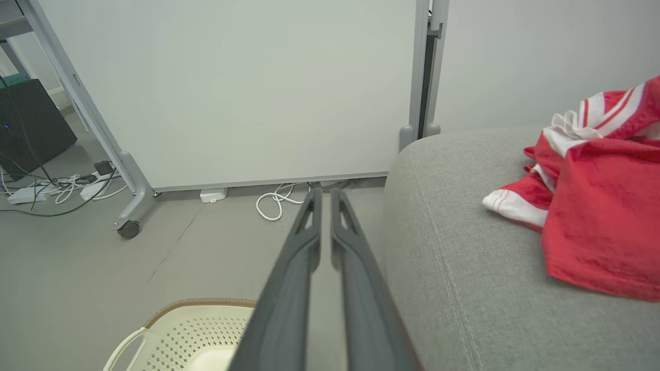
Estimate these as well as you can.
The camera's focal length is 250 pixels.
depth diff the surface at column 117, row 73 - the clothing at column 593, row 222: 517 millimeters.
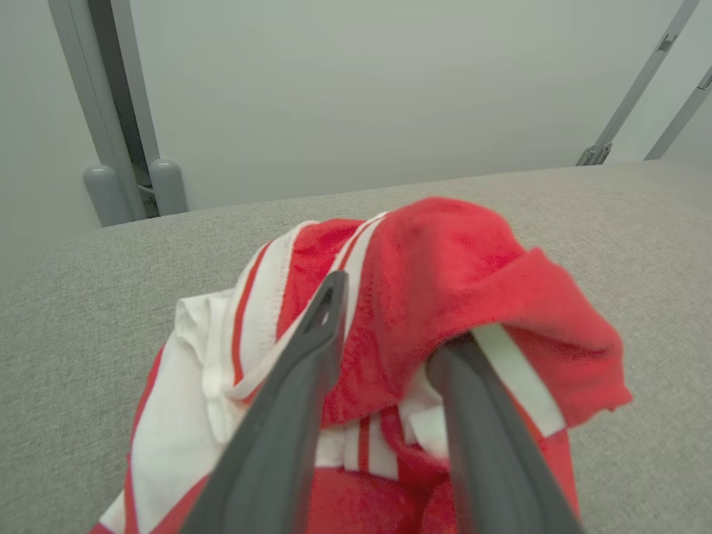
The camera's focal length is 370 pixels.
depth diff the surface at column 260, row 99 - the grey seat at column 693, row 260: 206 millimeters.
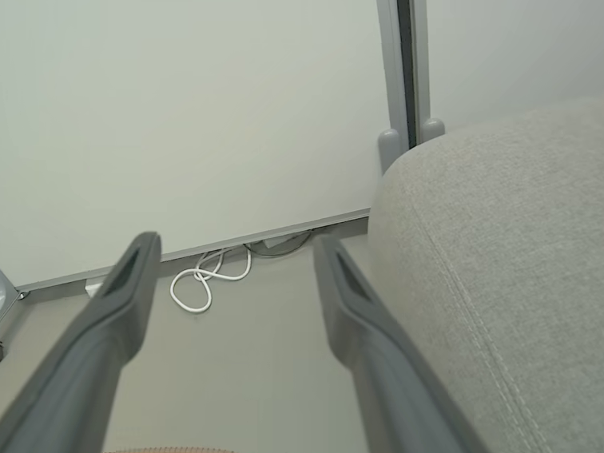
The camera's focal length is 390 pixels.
depth diff the surface at column 469, row 68 - the seat at column 571, row 260: 443 millimeters.
